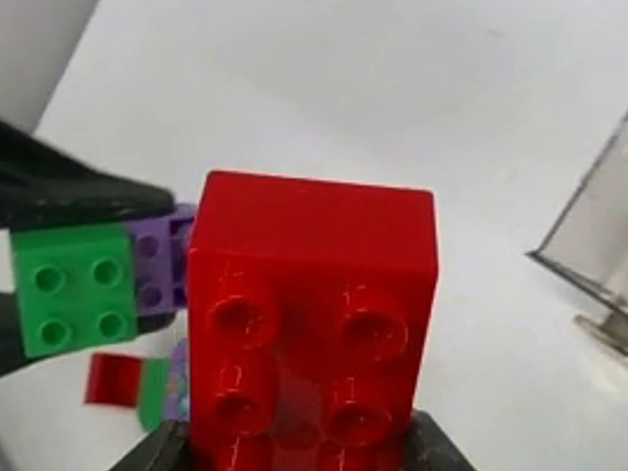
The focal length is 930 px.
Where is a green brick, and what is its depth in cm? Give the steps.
Pixel: (76, 275)
Endpoints: (68, 228), (82, 347)
Apparent span = √((82 - 68)² + (347 - 228)²) = 120 px
True span ≈ 3.4 cm
Depth = focal length × true span / apparent span = 930 × 3.4 / 120 = 26.4 cm
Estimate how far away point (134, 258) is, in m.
0.275
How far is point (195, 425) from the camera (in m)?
0.134
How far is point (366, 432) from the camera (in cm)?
13.1
